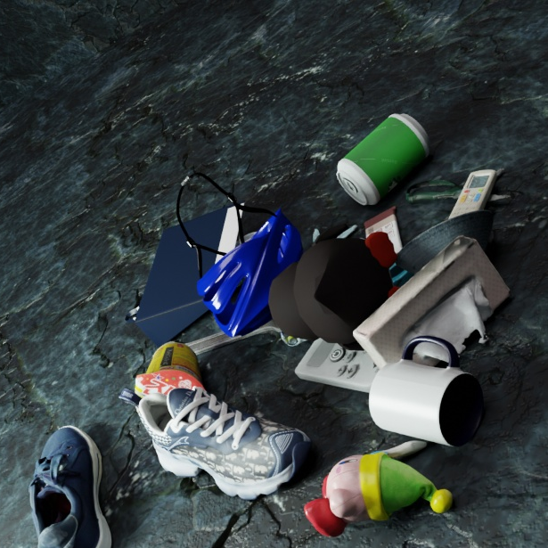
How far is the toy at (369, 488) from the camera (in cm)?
85.6
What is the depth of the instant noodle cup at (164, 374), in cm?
118.0
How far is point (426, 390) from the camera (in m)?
0.848
